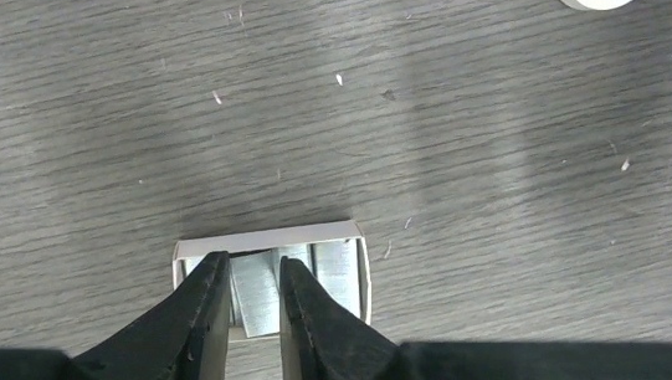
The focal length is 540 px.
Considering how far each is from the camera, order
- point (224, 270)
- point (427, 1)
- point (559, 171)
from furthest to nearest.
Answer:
point (559, 171) > point (427, 1) > point (224, 270)

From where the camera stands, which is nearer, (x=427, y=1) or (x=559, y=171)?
(x=427, y=1)

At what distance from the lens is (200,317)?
95mm

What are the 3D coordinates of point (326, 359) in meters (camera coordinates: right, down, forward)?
(-0.002, 0.024, 0.076)

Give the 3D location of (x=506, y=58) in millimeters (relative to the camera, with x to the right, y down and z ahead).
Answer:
(48, -37, 161)

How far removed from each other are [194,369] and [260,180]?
0.292 ft

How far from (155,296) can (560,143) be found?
133mm

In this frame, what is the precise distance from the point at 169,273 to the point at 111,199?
0.03 meters

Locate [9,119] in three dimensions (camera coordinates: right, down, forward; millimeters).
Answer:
(-90, -20, 138)

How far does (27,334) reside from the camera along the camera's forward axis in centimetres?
15.7

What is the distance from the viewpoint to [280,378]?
18.0 centimetres

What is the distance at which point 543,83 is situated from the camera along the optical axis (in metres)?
0.17

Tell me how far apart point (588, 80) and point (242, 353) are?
0.14 meters

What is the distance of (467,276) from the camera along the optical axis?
0.18 metres

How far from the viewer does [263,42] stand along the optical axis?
0.15 m

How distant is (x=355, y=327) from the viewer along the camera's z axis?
0.09m

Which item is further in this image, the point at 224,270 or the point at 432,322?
the point at 432,322

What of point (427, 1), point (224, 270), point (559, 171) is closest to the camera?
point (224, 270)

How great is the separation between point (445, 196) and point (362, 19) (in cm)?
5.9

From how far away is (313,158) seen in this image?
15.9 cm

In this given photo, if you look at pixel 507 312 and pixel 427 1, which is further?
pixel 507 312

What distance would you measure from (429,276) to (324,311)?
8.4cm

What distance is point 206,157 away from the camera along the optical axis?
0.15 meters
